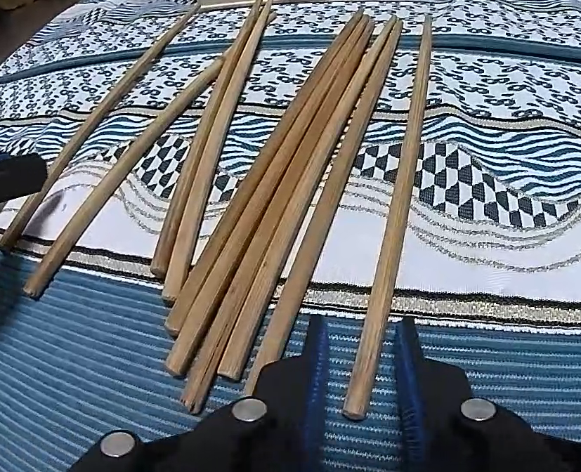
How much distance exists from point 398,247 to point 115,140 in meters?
0.166

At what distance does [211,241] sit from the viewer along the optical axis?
0.528 feet

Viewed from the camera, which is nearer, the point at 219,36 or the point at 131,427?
the point at 131,427

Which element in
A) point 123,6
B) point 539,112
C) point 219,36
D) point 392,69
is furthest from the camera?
point 123,6

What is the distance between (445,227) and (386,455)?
0.083m

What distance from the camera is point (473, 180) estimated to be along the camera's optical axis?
0.158m

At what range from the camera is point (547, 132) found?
0.168 meters

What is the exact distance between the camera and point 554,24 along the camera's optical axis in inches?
8.99

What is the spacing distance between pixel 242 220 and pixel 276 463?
0.346 feet

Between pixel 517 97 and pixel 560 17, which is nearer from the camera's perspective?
pixel 517 97

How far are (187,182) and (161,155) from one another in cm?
4.0

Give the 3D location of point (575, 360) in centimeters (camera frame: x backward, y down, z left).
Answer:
(-10.9, 4.0, -8.7)

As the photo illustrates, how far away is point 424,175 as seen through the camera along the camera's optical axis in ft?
0.550

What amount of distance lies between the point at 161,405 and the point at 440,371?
0.089 meters

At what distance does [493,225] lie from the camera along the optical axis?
0.145 metres

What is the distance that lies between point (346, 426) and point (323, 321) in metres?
0.035

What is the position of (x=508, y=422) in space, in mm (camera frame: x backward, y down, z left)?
(-68, 36, -40)

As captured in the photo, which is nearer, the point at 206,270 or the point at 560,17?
the point at 206,270

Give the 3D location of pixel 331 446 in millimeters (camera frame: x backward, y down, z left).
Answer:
(-113, 60, -10)

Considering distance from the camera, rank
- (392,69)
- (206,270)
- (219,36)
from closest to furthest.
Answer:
(206,270) → (392,69) → (219,36)

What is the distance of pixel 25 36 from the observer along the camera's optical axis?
19.60 inches

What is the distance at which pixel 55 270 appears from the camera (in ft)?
0.569

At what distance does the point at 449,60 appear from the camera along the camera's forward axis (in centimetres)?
21.8
